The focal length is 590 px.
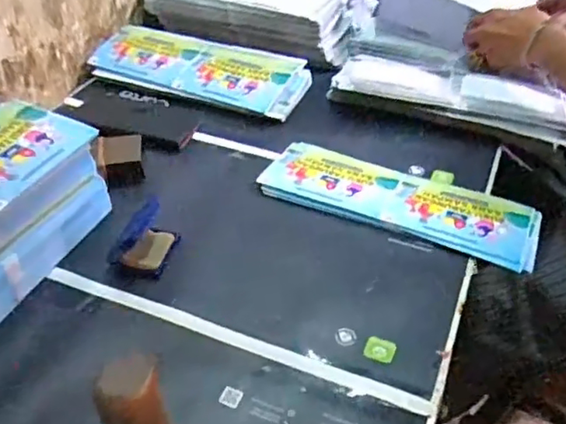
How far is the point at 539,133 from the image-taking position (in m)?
0.79

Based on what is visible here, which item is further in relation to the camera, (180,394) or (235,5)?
(235,5)

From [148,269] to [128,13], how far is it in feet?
2.02

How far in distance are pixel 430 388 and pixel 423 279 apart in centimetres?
13.1

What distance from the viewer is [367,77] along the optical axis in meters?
0.87

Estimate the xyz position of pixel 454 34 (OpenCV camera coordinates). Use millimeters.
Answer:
(292, -303, 1006)

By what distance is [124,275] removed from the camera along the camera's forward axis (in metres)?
0.61

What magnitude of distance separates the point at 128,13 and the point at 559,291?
32.81 inches

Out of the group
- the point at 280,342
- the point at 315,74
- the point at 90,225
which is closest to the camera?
the point at 280,342

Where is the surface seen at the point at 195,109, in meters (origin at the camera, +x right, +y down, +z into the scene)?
(-0.133, -0.155, 0.894)

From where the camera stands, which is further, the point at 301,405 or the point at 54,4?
the point at 54,4

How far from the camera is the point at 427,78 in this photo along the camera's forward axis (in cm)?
88.5

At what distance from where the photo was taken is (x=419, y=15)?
1.06 meters

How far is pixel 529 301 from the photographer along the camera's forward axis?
0.83 meters

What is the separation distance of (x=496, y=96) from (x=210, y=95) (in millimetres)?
414

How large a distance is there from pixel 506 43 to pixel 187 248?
580 millimetres

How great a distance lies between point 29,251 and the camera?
59.6 centimetres

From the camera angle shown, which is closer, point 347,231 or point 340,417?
point 340,417

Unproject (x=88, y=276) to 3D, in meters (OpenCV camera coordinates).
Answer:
(-0.203, 0.068, 0.615)

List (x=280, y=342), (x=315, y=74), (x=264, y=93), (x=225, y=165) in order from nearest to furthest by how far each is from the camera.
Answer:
(x=280, y=342)
(x=225, y=165)
(x=264, y=93)
(x=315, y=74)

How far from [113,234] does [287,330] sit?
238mm

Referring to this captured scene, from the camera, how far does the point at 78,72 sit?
956 mm

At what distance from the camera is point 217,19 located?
1021mm
